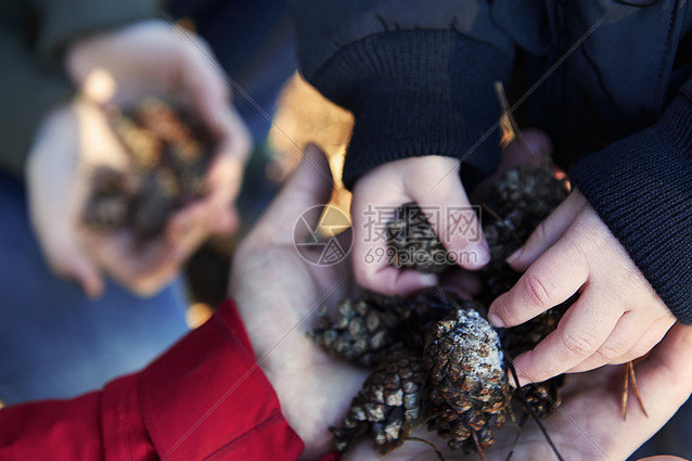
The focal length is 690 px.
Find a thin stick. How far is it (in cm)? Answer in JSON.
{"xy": [626, 388], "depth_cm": 30.4}
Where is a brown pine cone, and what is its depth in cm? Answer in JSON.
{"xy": [465, 381], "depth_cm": 27.6}
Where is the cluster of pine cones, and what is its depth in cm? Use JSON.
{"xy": [446, 335], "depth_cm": 28.3}
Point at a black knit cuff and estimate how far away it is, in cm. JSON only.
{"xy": [679, 210], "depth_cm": 27.2}
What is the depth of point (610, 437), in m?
0.304
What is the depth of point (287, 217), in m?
0.382
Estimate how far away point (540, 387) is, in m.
0.302
